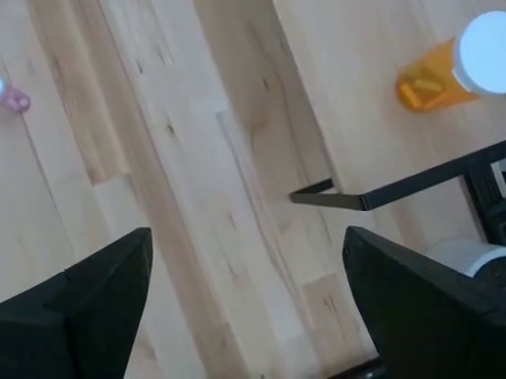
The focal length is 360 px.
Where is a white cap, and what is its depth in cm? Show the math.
Position in the image: (495, 51)
Opposite edges: (496, 11), (496, 94)
Apparent size = 94 - 11 = 83 px
Real size ≈ 4.6 cm
Depth = focal length × real size / apparent size = 360 × 4.6 / 83 = 20.0 cm
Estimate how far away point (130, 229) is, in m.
0.392
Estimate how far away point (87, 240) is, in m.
0.389
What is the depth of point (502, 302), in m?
0.063
